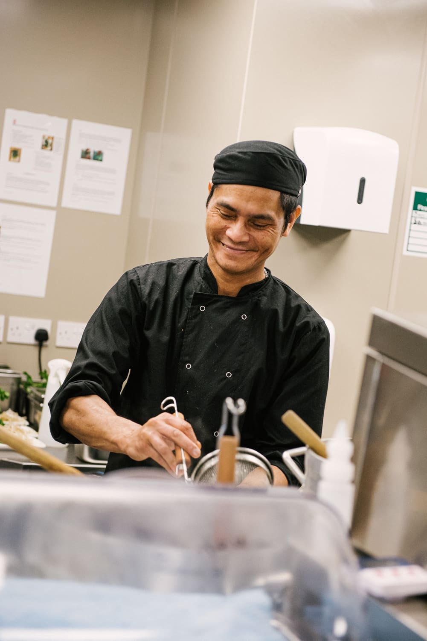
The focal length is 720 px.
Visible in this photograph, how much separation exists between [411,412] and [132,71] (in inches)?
108

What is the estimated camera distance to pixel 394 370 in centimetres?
107

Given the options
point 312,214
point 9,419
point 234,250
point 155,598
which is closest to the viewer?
point 155,598

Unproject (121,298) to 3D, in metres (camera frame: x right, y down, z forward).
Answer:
(-0.23, -0.05, 1.82)

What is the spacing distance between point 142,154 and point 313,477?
2.51 meters

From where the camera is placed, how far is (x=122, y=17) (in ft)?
10.9

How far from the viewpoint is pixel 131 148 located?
3.38m

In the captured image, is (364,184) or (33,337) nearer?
(364,184)

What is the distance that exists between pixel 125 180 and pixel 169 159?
0.53m

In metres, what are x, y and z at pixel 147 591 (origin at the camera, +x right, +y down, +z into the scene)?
(-0.07, 0.30, 0.81)

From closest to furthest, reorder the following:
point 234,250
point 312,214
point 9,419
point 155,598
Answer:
point 155,598 < point 234,250 < point 312,214 < point 9,419

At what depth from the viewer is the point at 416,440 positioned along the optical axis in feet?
3.42

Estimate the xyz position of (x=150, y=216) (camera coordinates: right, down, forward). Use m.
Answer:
(-0.27, -0.44, 3.11)

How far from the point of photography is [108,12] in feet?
10.8

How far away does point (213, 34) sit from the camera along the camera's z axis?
2.58 m

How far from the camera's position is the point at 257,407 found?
1.82 m

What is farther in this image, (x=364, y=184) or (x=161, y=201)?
(x=161, y=201)

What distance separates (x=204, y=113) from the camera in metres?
2.57

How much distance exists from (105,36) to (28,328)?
138cm

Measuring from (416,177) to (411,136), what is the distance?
5.9 inches

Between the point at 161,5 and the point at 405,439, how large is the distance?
276 cm

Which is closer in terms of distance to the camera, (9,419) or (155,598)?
(155,598)

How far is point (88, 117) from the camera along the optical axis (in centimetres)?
331
